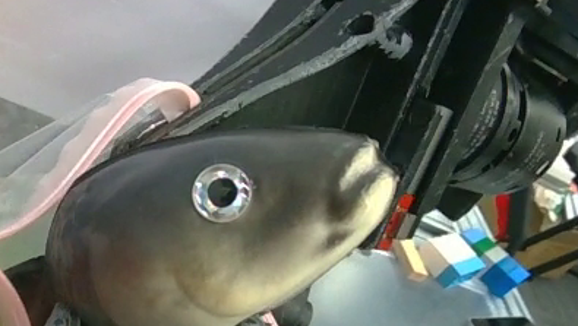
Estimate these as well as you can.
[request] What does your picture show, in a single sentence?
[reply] It shows a glossy grey fish-like object with a silvery eye close to the camera beside black mechanical parts, with small coloured blocks in the background.
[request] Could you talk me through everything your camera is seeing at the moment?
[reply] A dark grey fish-shaped object with a pale underside and a shiny silver eye fills much of the view, right up against black mechanical parts. A clear plastic piece with a pink edge is at the left, and some blue, white, green and wooden-looking blocks sit in the background at the right. Behind them is a pale grey surface.
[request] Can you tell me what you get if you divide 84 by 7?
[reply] Dividing 84 by 7 gives 12.
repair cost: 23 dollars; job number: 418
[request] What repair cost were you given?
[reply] 23 dollars
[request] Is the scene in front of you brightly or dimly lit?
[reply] Fairly brightly lit
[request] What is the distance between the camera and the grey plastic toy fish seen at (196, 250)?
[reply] Looks like 0.107 m.
